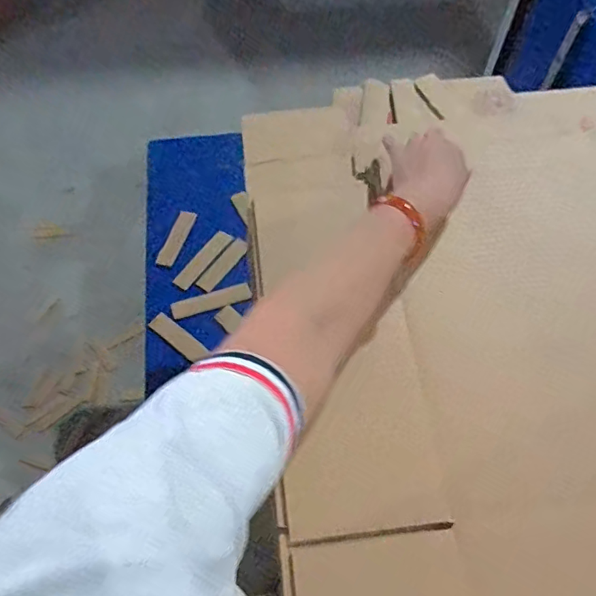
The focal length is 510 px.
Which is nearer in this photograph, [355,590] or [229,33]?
[355,590]

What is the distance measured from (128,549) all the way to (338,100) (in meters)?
0.697

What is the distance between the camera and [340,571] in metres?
0.428

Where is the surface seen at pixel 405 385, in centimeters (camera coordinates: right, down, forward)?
(10.2, 8.5, 47.2)

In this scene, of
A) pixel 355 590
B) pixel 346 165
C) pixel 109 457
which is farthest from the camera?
pixel 346 165

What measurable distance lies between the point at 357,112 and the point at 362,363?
0.402 metres

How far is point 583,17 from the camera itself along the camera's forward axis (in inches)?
33.08

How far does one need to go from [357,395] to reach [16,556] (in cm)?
33.3

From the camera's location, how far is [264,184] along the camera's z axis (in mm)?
613

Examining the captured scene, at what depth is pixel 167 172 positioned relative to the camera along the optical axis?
3.715 feet

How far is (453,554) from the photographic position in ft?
1.354

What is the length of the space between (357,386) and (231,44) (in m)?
2.440

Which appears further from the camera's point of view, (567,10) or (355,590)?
(567,10)

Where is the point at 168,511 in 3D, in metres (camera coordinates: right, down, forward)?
(-0.052, 0.086, 0.194)

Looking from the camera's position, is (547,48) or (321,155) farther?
(547,48)

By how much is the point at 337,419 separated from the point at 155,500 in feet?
0.900

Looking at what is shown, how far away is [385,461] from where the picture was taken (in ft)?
1.452

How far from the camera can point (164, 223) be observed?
112.4cm

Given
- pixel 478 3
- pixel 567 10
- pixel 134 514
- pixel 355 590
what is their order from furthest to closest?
pixel 478 3 > pixel 567 10 > pixel 355 590 > pixel 134 514

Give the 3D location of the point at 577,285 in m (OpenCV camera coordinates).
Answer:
(0.282, -0.010, 0.516)

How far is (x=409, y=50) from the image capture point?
2581mm

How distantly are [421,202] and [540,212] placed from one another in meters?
0.161

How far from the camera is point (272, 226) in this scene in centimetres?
56.2
